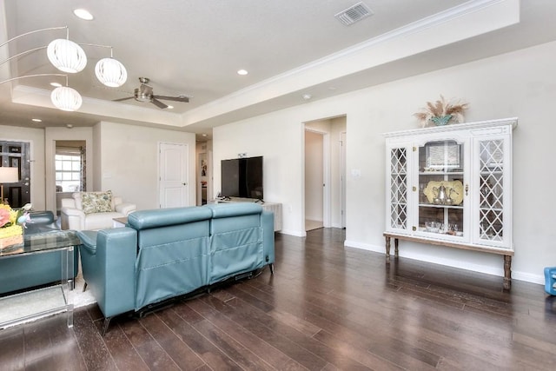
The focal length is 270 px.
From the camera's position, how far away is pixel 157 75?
4348 millimetres

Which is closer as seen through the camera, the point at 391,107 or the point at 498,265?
the point at 498,265

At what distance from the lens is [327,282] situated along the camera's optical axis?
9.66ft

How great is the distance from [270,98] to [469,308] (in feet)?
12.7

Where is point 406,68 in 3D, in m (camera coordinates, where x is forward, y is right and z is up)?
(3.38, 1.59, 1.46)

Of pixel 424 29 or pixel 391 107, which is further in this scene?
pixel 391 107

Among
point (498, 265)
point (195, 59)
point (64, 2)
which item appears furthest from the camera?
point (195, 59)

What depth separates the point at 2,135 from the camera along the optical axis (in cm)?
695

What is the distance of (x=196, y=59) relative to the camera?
12.5 feet

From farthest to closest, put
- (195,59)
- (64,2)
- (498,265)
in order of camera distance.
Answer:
(195,59) > (498,265) > (64,2)

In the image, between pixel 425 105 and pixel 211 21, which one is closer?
pixel 211 21

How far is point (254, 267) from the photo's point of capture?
2.99 metres

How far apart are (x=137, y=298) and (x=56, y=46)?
2110 millimetres

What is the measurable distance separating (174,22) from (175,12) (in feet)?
0.61

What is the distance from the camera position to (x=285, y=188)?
5449mm

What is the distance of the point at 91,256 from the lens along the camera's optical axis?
2.26m

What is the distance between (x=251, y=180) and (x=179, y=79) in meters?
2.30

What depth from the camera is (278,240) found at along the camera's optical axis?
16.1 feet

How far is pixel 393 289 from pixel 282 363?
5.17 ft

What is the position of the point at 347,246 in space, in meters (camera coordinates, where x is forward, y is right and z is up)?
(4.44, 1.13, -0.99)

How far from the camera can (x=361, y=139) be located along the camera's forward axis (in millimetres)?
4254

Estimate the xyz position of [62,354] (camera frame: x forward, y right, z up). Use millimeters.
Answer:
(1764, -1398, -1097)

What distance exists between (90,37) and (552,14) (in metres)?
4.71
